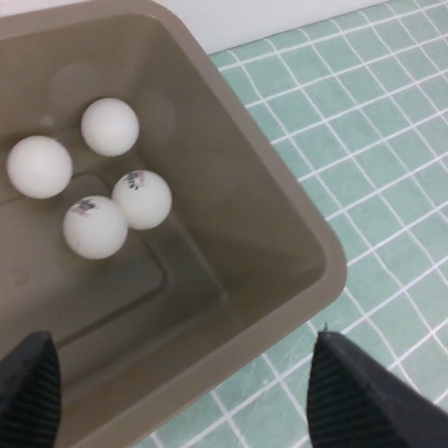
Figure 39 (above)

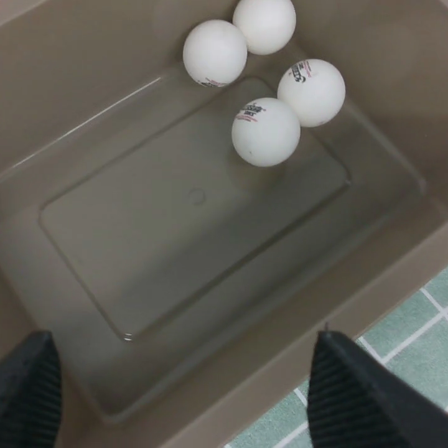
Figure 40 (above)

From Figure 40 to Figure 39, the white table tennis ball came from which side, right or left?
right

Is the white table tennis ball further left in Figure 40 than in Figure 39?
no

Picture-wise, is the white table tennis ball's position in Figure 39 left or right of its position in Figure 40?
left

